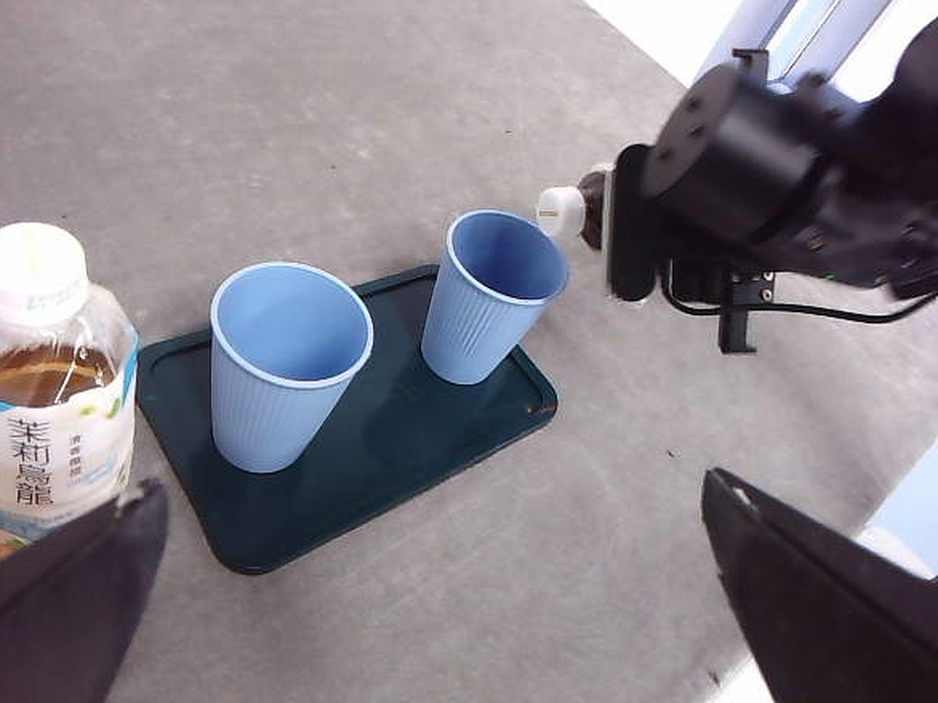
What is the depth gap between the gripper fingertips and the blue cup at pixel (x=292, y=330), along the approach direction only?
The blue cup at pixel (x=292, y=330): 29.1 cm.
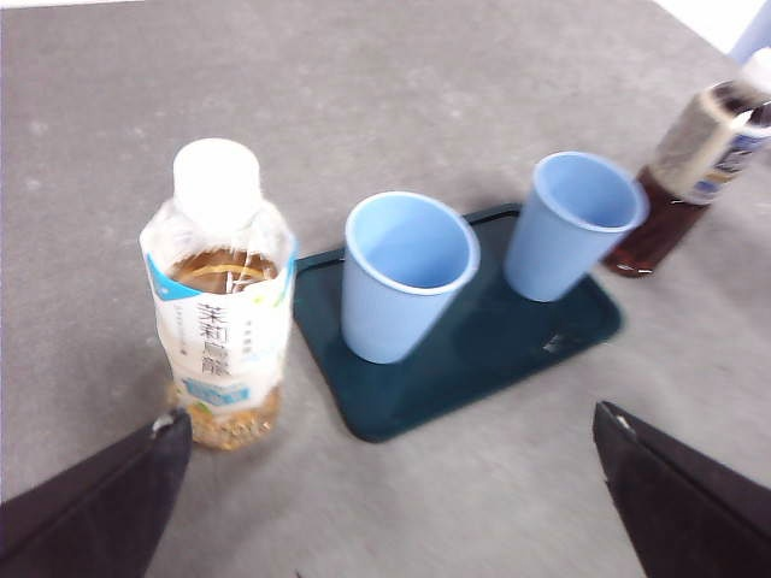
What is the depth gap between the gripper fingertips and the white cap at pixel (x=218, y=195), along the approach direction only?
The white cap at pixel (x=218, y=195): 9.7 cm.
